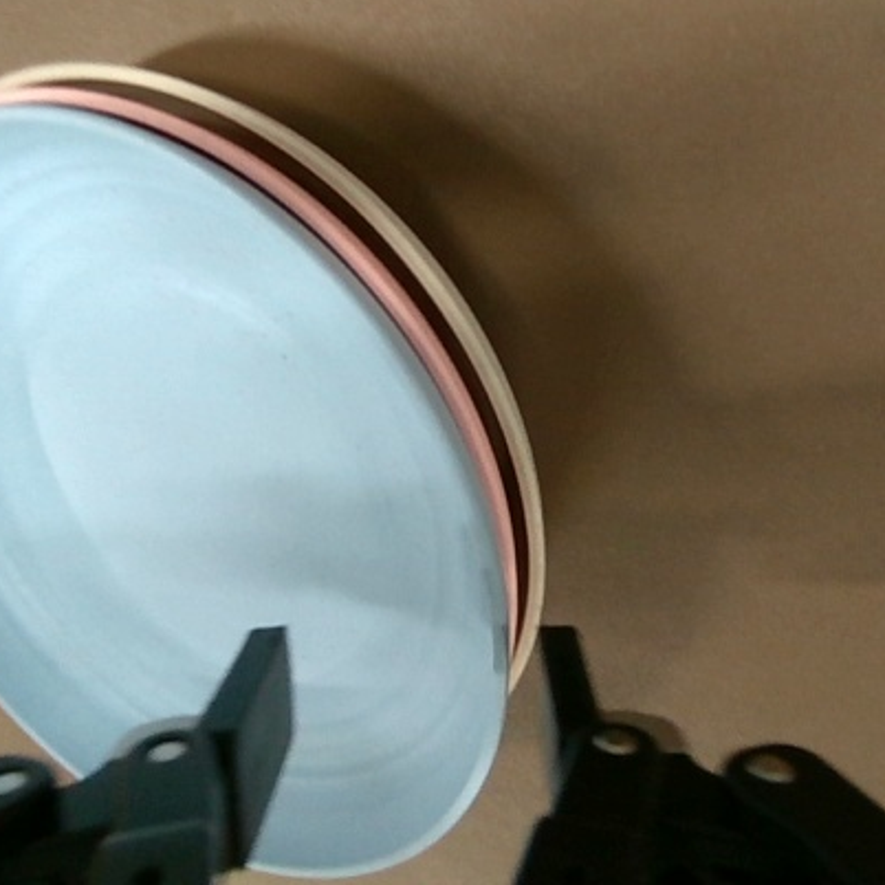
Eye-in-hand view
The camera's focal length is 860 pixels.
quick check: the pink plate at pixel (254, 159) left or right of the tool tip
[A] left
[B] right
[A] left
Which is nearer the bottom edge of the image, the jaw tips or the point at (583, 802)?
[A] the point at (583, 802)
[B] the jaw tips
[A] the point at (583, 802)
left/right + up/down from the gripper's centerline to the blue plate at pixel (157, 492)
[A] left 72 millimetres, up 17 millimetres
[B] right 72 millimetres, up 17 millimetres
[A] left 72 millimetres, up 17 millimetres
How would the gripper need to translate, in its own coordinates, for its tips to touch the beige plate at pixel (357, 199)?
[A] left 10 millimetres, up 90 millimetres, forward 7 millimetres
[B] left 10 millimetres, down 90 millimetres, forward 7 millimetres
[A] left 10 millimetres, up 90 millimetres, forward 7 millimetres
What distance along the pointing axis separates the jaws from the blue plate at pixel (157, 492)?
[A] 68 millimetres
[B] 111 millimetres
[A] 68 millimetres
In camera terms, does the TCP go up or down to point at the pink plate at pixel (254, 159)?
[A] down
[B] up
[B] up
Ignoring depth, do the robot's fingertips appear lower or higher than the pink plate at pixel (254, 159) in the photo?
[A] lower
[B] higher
[A] lower
